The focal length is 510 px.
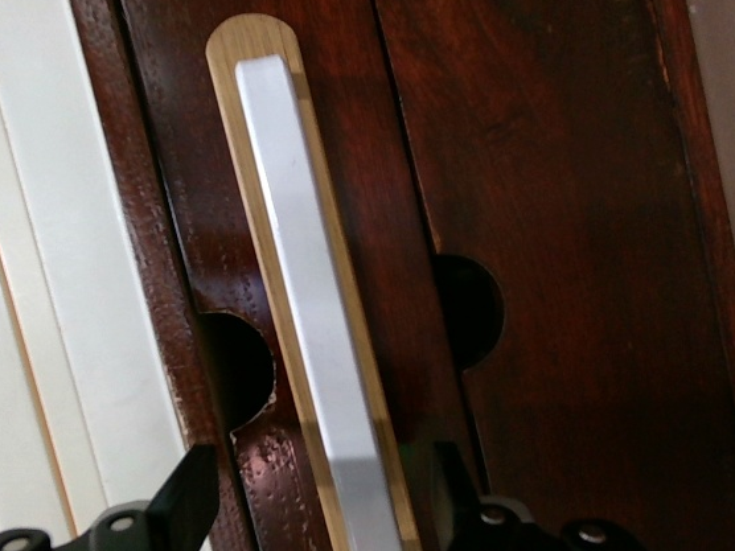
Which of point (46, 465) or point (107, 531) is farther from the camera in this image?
point (46, 465)

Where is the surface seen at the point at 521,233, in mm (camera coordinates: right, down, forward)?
(51, -14, 171)

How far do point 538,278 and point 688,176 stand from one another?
0.208 feet

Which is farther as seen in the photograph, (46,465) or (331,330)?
(46,465)

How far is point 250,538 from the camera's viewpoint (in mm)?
170

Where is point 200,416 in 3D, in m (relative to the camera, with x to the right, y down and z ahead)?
(-0.054, 0.046, 0.164)

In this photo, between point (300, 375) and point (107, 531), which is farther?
point (300, 375)

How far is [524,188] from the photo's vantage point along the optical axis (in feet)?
0.559

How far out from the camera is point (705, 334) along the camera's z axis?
0.183 metres

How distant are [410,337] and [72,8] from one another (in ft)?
0.479

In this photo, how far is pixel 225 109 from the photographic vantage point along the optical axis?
156 mm

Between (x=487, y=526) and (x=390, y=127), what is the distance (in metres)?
0.116

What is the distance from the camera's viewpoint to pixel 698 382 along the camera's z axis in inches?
7.22

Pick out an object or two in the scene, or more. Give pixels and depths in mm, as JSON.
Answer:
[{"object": "white handle", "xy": [316, 300], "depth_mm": 137}]

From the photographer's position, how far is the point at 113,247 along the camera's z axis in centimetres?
15.8

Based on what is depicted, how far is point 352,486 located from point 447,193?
0.308 ft

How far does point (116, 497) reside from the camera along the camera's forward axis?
16.4cm

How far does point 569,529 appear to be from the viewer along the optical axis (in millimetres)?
107
